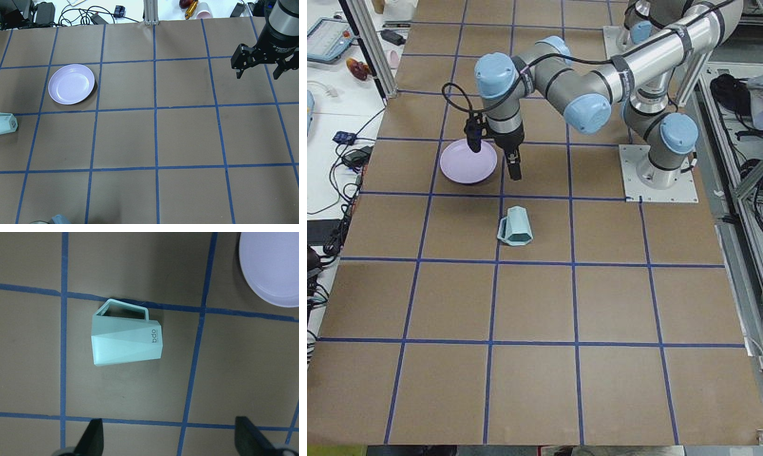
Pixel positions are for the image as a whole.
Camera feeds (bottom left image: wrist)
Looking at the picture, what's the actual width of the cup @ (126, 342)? 106 millimeters
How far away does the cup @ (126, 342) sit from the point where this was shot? 320 millimeters
